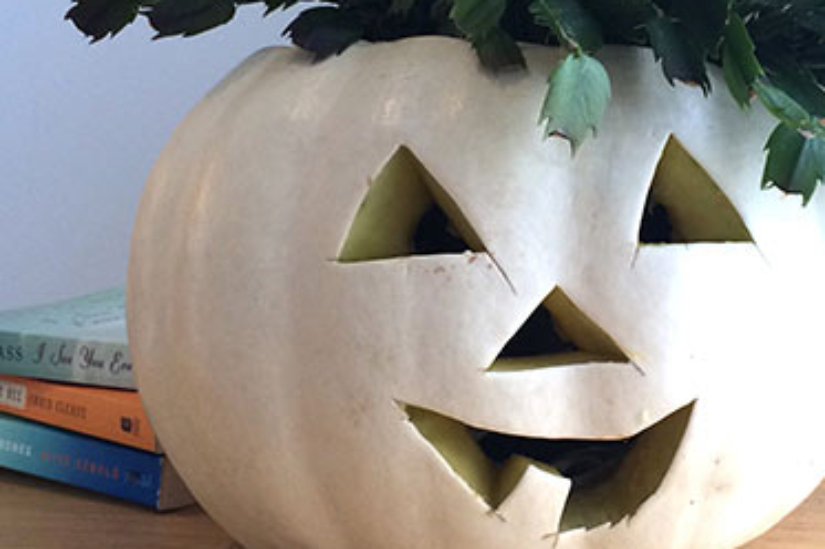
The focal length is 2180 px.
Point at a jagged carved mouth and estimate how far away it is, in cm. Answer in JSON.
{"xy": [558, 465], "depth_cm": 79.5}
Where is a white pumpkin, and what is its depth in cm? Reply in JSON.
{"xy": [434, 350], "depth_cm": 73.6}
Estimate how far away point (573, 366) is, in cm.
75.0
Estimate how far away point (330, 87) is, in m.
0.777
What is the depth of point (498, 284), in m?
0.739
